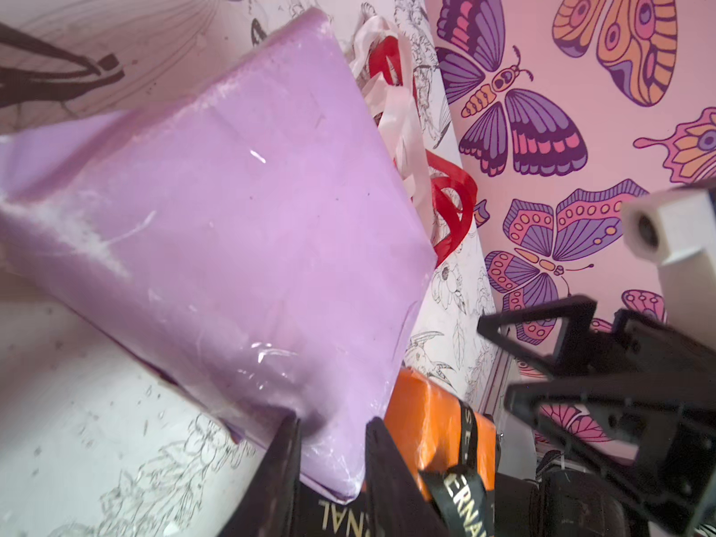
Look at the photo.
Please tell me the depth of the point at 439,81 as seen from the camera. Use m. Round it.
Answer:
roughly 0.46 m
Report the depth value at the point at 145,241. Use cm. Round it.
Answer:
roughly 7 cm
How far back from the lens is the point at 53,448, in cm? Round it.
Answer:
roughly 10 cm
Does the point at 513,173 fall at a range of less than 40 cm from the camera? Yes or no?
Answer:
no
